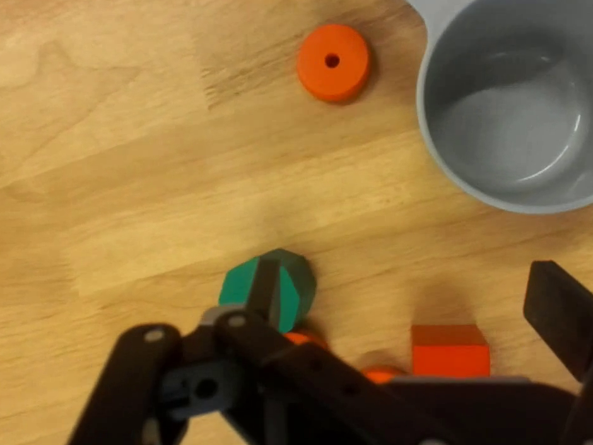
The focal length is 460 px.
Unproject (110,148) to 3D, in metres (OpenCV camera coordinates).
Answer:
(-0.106, -0.043, 0.269)

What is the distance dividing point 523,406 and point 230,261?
18.6cm

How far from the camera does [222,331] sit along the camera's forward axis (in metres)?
0.11

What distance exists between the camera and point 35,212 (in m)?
0.28

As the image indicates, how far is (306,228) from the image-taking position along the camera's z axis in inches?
9.61

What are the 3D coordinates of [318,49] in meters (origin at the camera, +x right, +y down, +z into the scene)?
(0.011, -0.086, 0.229)

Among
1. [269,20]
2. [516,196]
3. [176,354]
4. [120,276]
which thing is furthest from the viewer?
[120,276]

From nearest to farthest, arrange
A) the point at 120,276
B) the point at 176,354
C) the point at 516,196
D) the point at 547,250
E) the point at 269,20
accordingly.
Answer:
1. the point at 176,354
2. the point at 516,196
3. the point at 547,250
4. the point at 269,20
5. the point at 120,276

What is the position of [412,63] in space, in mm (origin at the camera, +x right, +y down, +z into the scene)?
(58, -79, 228)

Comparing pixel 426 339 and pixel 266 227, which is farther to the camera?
pixel 266 227

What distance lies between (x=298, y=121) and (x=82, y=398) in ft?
0.68

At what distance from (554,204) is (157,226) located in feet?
0.65

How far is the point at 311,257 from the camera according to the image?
244 millimetres

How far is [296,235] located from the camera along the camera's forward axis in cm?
24.5

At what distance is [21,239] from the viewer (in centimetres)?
28.6

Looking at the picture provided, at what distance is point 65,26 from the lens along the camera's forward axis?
10.75 inches

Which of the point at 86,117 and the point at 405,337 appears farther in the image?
the point at 86,117

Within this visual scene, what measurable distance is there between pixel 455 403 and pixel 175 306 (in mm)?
201

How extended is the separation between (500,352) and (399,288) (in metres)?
0.06

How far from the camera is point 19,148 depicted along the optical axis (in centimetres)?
28.3

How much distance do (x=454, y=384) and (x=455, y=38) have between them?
0.459 ft

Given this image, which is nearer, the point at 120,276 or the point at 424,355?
the point at 424,355

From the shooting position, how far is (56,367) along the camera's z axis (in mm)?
283
